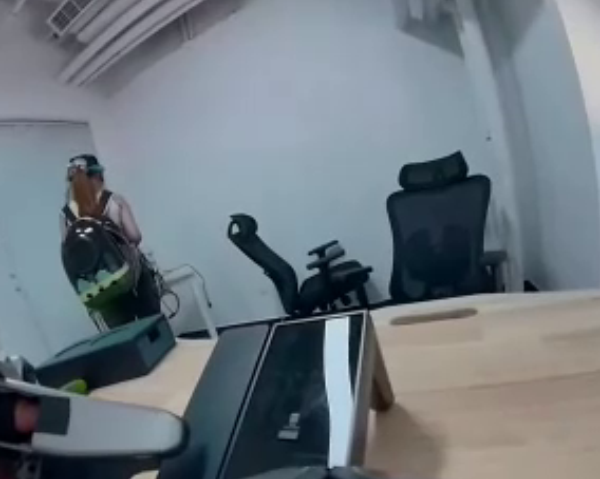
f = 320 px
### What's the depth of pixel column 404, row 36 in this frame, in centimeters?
194.6

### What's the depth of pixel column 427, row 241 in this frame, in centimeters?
138.6

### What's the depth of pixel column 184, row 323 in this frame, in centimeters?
272.5

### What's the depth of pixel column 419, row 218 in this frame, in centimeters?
145.2

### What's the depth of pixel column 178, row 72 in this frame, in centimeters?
254.4

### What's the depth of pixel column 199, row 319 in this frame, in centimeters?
266.6

